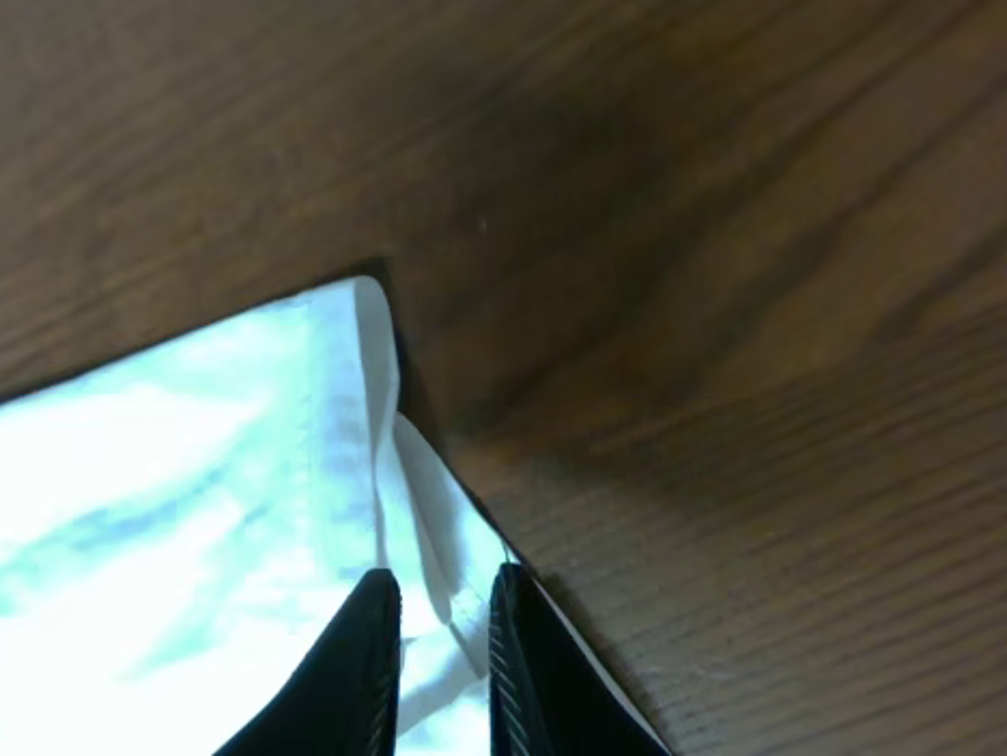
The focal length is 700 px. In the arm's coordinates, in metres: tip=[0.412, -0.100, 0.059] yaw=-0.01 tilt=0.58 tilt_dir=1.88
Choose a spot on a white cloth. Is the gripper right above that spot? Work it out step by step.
White cloth: pixel (61, 576)
Spot straight below the gripper: (508, 547)
Gap right in the picture ≈ -0.123 m
Gap up in the picture ≈ -0.012 m
Picture right, in the arm's axes = (cos(yaw), sin(yaw)) = (cos(-0.01), sin(-0.01)) = (1.000, -0.010)
Picture up, in the arm's axes = (-sin(yaw), cos(yaw)) = (0.010, 1.000)
Move = gap right × picture right + gap up × picture up = -0.123 × (1.000, -0.010) + (-0.012) × (0.010, 1.000) = (-0.123, -0.011) m
Goal = tip + move = (0.412, -0.100) + (-0.123, -0.011) = (0.289, -0.111) m
Length of the move = √((-0.123)² + (-0.011)²) = 0.123 m
Lined up (within 0.02 m)? 0.123 ≥ 0.02, so no
